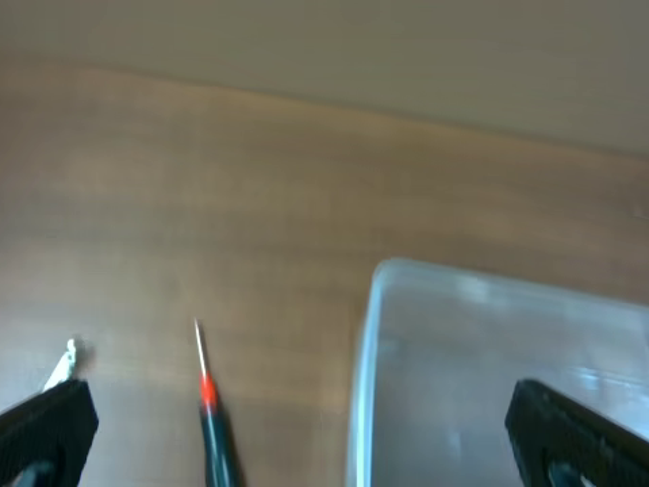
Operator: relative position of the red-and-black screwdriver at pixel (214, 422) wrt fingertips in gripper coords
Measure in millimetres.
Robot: Left: 68 mm, down: 190 mm, forward: 163 mm
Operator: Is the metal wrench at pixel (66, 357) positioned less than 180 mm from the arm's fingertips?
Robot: No
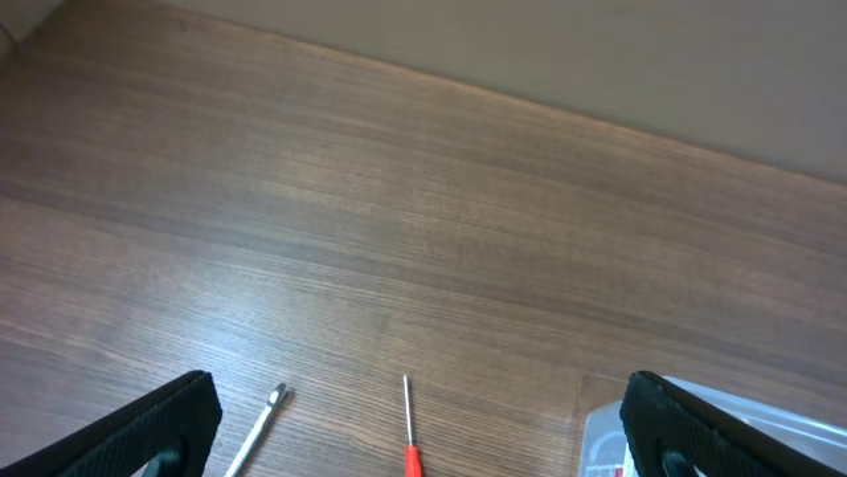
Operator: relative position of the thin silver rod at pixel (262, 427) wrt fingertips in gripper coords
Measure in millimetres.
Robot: Left: 117 mm, down: 185 mm, forward: 147 mm
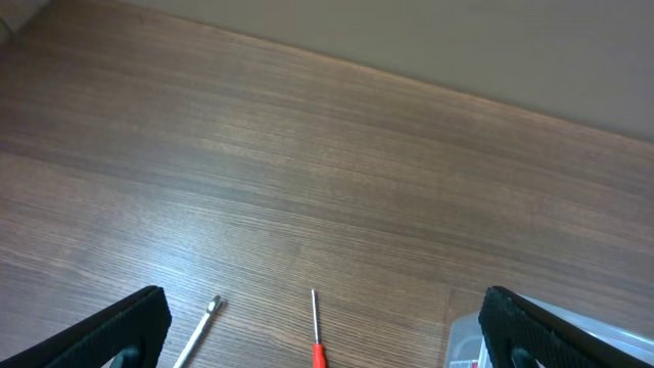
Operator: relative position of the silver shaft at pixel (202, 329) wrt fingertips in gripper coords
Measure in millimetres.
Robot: Left: 117 mm, down: 185 mm, forward: 147 mm
